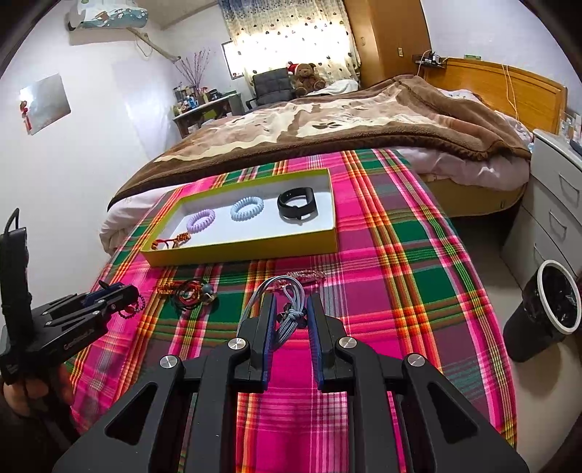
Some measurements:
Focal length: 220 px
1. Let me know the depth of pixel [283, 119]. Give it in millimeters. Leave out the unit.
1106
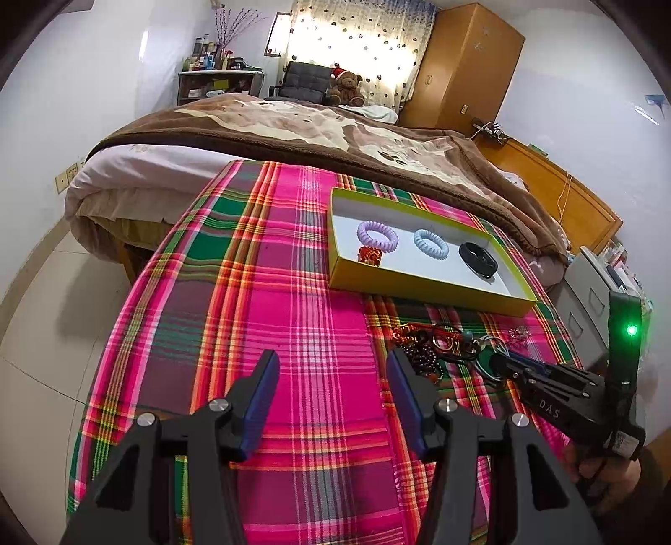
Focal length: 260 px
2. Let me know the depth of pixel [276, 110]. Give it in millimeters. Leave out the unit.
1060
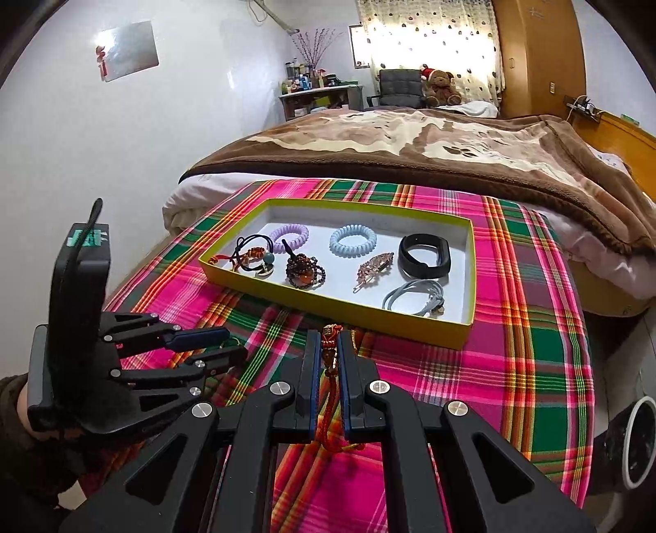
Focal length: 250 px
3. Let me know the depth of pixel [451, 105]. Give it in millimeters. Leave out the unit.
1710
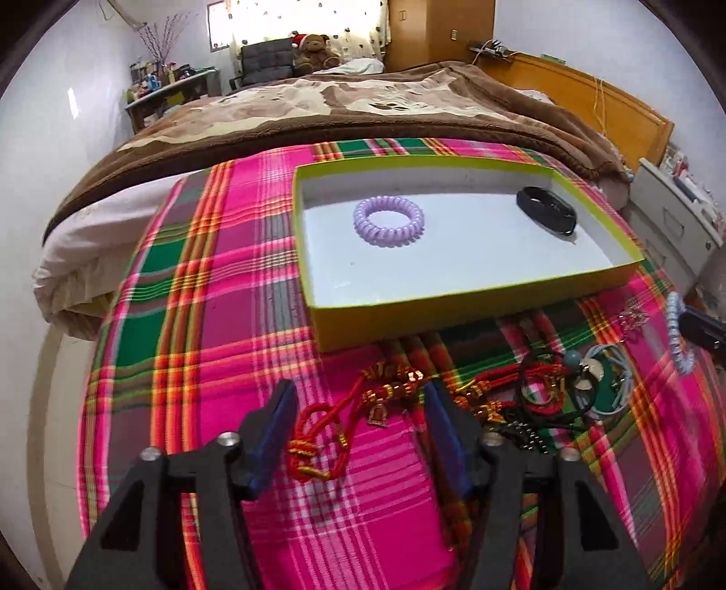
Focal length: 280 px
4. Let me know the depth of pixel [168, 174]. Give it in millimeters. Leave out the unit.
363
